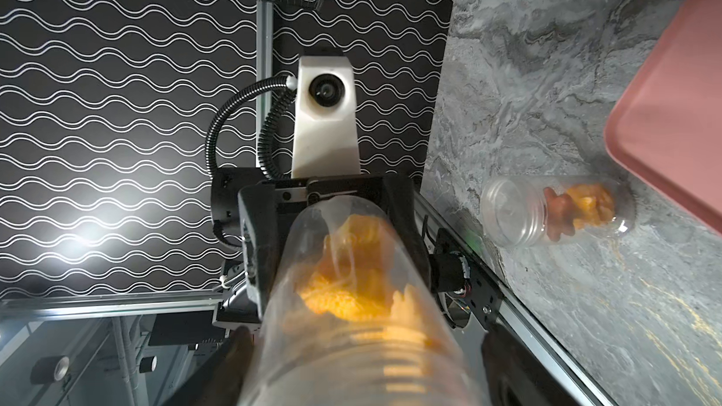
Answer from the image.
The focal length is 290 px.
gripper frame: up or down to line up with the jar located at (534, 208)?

down

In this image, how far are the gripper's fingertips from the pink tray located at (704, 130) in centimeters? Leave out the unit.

31

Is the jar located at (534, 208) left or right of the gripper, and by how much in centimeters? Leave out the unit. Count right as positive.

+14

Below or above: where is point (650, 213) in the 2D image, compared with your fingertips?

above

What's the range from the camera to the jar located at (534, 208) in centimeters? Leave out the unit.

26

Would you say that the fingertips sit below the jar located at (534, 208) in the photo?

yes

